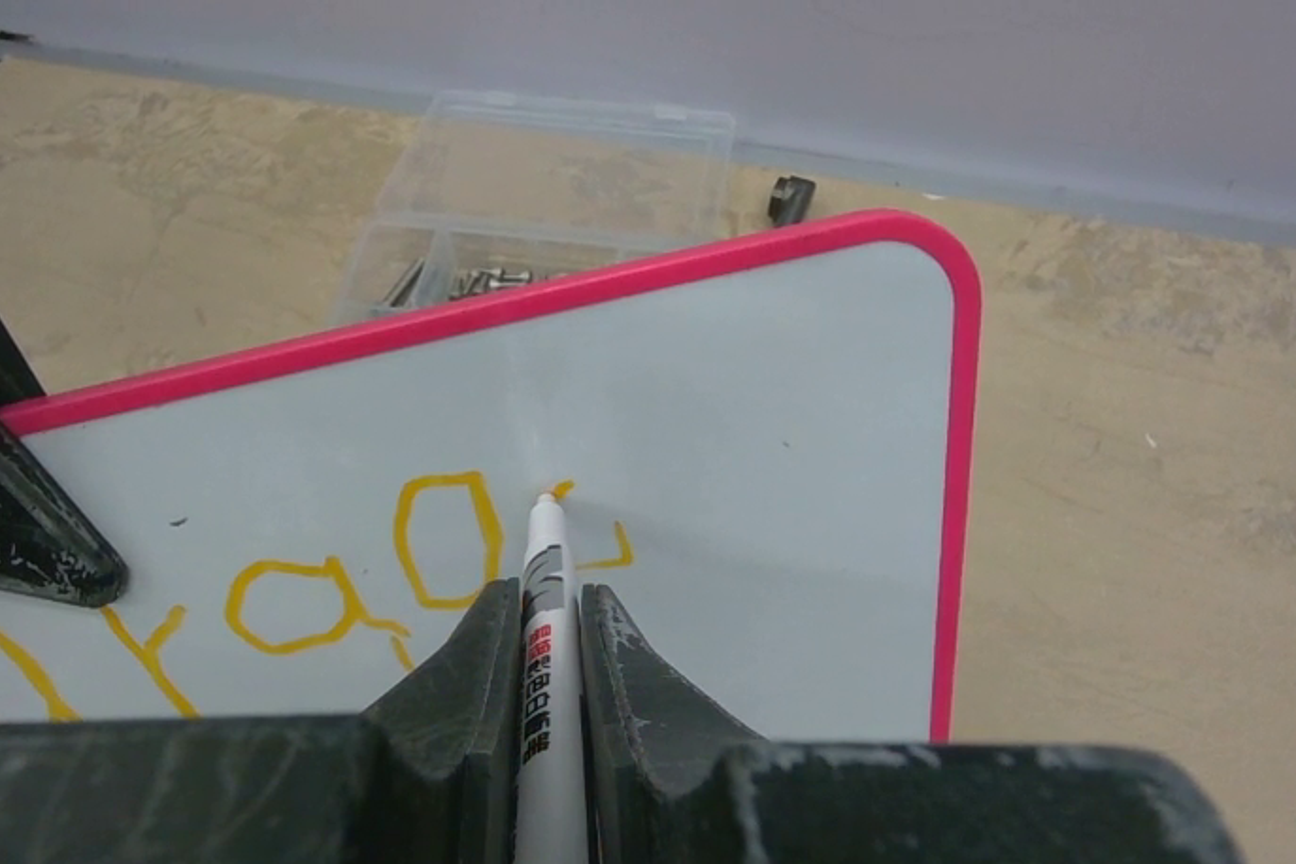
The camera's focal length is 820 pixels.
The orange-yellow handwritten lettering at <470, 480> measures 2.6 cm across.
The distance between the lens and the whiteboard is 18.7 cm.
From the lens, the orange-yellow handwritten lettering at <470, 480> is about 19.1 cm away.
